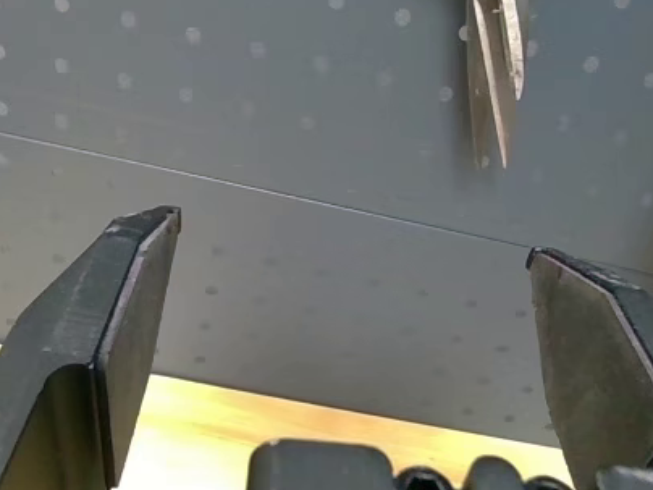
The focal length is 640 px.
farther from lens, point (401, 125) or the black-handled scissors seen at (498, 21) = point (401, 125)
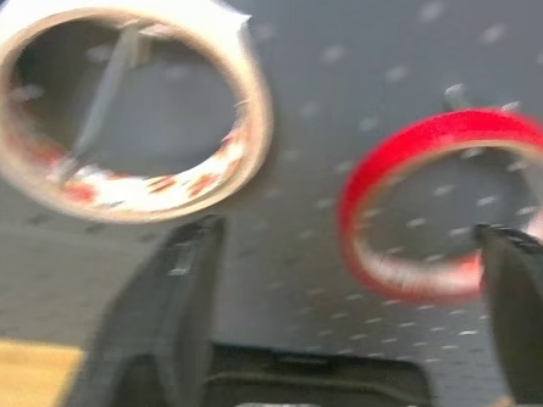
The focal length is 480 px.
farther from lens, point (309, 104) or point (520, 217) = point (520, 217)
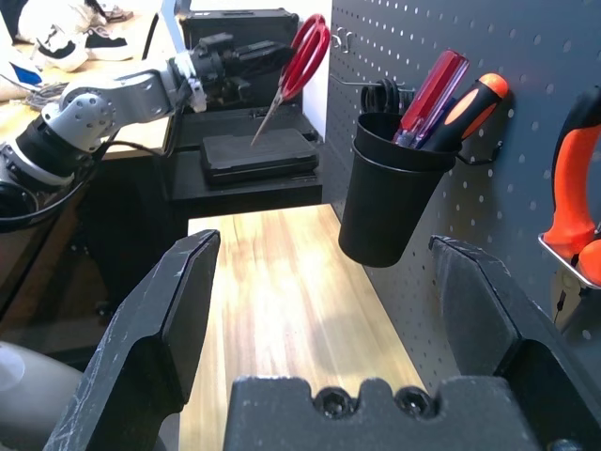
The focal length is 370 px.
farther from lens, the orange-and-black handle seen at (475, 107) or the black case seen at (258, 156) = the black case
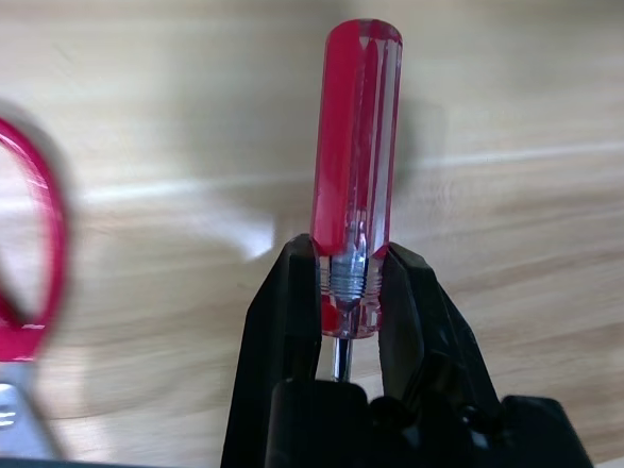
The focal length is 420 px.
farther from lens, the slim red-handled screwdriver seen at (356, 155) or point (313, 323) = the slim red-handled screwdriver seen at (356, 155)
